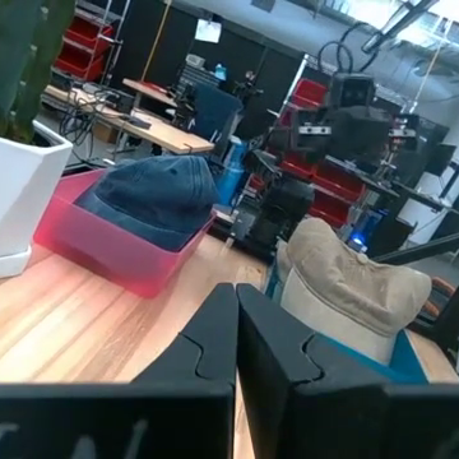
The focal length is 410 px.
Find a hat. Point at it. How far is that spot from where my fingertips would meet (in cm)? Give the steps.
Where the fingertips would meet: at (236, 305), depth ≈ 11.0 cm
Hat: at (153, 195), depth ≈ 52.4 cm
Forward = object depth − fingertip depth = 52.4 − 11.0 = 41.4 cm
Right of the fingertips ≈ -6.7 cm
Down from the fingertips ≈ -6.6 cm
Total distance = √(forward² + right² + down²) = √(41.4² + (-6.7)² + (-6.6)²) = 42.5 cm
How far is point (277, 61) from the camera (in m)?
4.70
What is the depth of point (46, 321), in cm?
37.9
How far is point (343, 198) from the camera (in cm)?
481.1
